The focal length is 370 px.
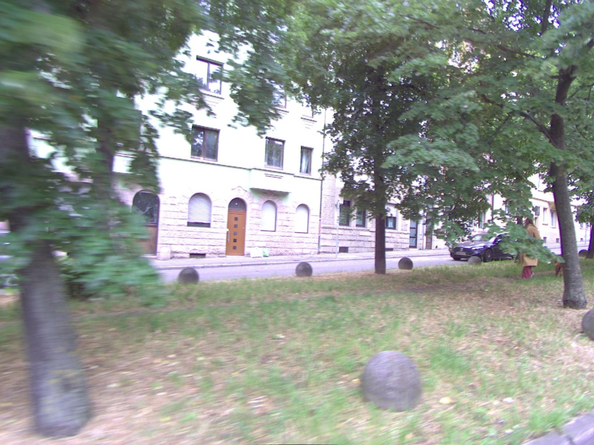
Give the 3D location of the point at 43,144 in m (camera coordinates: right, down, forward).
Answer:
(-1.41, -0.42, 2.05)

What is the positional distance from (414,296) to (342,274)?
10.7ft

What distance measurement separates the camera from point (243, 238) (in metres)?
19.2

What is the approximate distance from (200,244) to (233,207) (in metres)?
2.50

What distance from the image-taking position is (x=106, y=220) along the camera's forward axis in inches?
98.3

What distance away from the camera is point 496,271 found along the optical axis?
1054 cm

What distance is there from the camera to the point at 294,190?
2058 cm

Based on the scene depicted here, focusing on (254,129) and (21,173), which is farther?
(254,129)

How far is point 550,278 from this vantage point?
9.16 m

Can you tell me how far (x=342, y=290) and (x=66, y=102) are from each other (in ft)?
19.7

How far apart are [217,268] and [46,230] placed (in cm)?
1211

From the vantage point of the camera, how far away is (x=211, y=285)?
7.87 metres

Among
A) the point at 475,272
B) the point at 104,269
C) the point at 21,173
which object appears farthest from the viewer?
the point at 475,272

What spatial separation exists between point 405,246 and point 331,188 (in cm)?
772

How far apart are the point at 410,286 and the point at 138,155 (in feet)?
20.8

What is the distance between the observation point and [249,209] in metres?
19.2

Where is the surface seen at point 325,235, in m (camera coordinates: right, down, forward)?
(1.68, 0.73, 21.59)

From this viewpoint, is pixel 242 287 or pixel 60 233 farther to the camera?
pixel 242 287

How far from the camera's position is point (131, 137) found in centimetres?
254

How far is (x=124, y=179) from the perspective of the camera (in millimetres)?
3593

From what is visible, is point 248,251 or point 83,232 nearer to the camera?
point 83,232

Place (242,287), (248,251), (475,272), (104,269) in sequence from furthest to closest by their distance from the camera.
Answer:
(248,251) > (475,272) > (242,287) > (104,269)

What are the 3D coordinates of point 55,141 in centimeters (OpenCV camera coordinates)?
(-136, -44, 208)
